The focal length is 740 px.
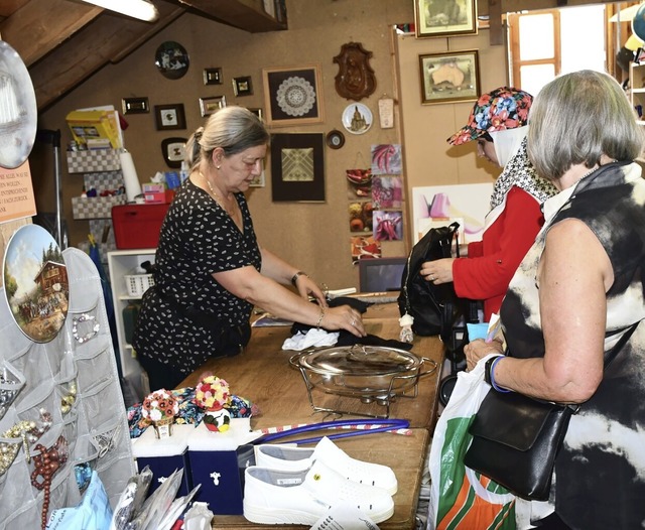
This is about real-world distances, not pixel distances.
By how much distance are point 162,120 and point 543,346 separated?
15.0ft

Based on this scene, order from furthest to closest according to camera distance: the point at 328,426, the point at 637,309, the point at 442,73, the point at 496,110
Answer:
1. the point at 442,73
2. the point at 496,110
3. the point at 328,426
4. the point at 637,309

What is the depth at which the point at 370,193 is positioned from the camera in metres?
5.35

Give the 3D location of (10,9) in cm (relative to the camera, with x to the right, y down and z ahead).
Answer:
(-159, -130, 377)

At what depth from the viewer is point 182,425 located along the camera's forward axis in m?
1.65

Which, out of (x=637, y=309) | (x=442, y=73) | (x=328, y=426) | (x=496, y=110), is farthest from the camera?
(x=442, y=73)

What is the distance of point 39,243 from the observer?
1.29 meters

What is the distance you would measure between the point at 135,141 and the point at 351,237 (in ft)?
5.97

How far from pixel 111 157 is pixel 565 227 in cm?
435

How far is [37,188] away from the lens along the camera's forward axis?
5730mm

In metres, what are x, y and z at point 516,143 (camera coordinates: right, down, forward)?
(0.68, -0.43, 2.61)

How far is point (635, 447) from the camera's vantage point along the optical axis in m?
1.50

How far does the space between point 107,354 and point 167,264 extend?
118 cm

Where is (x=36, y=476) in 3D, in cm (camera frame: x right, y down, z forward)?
(-47, 35, 122)

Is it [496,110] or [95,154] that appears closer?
[496,110]

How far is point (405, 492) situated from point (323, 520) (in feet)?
0.77

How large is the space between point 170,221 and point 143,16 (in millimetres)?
1564

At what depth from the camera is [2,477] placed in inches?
44.1

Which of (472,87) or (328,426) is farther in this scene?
(472,87)

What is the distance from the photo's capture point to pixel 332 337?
261 centimetres

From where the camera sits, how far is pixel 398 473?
64.3 inches

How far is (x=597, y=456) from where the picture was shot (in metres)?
1.53

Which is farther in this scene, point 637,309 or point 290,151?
point 290,151
